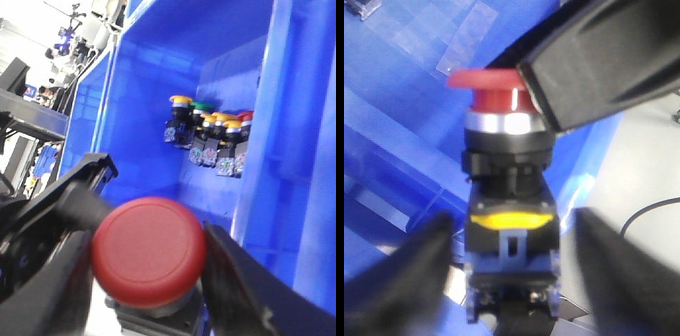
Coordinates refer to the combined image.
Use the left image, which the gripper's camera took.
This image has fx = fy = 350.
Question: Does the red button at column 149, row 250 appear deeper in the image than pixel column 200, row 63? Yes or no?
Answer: No

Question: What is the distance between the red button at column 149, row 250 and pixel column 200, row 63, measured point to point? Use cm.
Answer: About 54 centimetres, straight-line.

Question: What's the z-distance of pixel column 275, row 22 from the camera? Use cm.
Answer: The depth is 20 centimetres.

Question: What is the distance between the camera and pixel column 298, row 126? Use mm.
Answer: Roughly 188 millimetres from the viewpoint.

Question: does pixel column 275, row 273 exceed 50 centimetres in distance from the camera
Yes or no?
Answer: No

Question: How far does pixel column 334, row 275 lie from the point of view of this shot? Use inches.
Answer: 6 inches from the camera.

